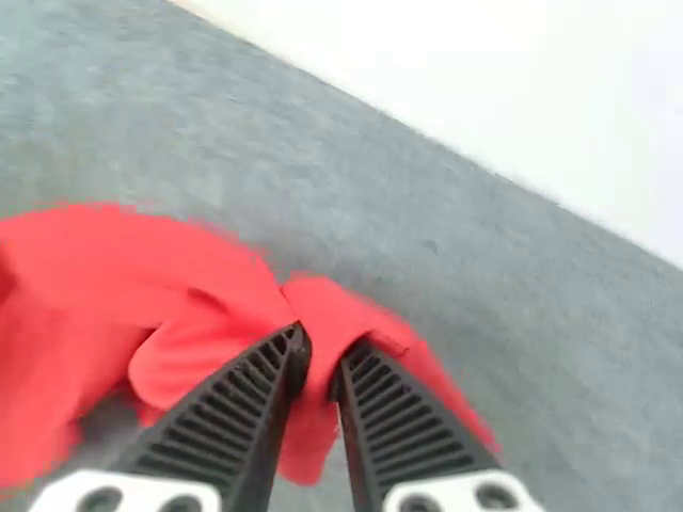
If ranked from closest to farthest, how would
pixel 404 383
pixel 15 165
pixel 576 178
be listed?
pixel 404 383, pixel 15 165, pixel 576 178

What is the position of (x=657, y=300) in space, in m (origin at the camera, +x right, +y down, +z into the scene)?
(0.259, 0.037, 0.408)

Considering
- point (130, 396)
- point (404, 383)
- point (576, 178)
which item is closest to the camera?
point (404, 383)

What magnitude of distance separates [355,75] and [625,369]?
322 millimetres

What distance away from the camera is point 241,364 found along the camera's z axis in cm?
11.0

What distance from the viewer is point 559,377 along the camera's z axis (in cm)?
36.7

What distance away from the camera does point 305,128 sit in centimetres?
39.2

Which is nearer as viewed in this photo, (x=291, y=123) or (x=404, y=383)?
(x=404, y=383)

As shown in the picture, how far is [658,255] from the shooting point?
420 millimetres

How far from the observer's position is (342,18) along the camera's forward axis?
0.36 meters

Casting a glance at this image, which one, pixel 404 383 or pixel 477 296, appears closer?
pixel 404 383

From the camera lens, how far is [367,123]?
0.41 meters

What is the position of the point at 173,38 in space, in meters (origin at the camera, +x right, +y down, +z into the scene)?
(-0.145, -0.177, 0.393)

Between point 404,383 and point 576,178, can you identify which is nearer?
point 404,383

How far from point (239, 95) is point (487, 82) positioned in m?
0.19

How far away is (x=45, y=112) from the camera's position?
34.8 centimetres

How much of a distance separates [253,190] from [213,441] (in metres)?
0.29

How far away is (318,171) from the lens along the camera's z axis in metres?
0.38

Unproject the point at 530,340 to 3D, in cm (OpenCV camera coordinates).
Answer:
(13.9, 6.5, 37.3)

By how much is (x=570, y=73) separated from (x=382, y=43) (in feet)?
0.45

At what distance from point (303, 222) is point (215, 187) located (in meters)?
0.07

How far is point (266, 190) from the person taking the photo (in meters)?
0.37

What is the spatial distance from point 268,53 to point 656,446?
43.9 cm
